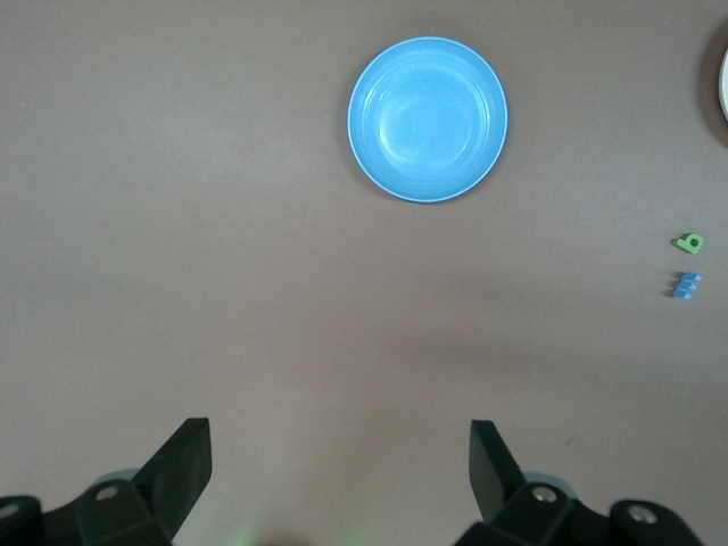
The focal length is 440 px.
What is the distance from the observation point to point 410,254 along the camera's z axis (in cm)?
60.2

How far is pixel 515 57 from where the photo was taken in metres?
0.559

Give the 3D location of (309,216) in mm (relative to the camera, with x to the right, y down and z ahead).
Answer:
(-78, -82, 595)

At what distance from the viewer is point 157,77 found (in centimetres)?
56.8

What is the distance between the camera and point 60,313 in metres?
0.621

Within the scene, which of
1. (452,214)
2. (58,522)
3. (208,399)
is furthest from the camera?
(208,399)

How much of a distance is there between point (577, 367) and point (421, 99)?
42.9 cm

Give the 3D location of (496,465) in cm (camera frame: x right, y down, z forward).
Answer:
(3.5, 5.1, 11.9)

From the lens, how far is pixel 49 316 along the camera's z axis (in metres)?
0.622

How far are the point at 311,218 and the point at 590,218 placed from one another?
0.377 m

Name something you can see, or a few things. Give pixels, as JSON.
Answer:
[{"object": "cream plate", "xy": [725, 74]}]

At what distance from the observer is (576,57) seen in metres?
0.558

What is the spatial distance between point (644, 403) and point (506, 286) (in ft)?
0.889

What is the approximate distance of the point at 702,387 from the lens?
0.628 meters

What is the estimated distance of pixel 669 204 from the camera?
1.923 feet

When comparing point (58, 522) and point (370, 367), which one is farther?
point (370, 367)

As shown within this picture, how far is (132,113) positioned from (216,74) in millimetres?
123
